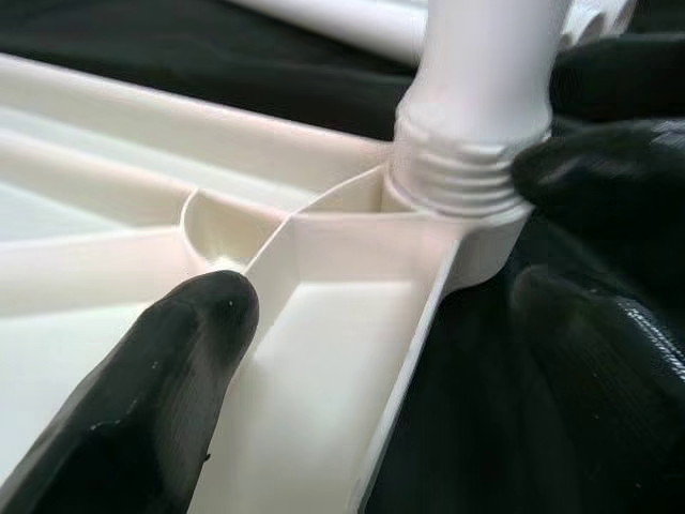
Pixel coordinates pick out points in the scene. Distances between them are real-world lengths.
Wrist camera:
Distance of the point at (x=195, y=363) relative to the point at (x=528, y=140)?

Roughly 10.7cm in a straight line.

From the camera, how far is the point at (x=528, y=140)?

12.5cm from the camera.

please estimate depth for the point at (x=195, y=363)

Approximately 6.9cm.

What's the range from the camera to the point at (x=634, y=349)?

Approximately 6.4cm.

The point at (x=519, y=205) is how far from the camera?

I'd estimate 13.9cm.

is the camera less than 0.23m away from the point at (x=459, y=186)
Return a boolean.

true

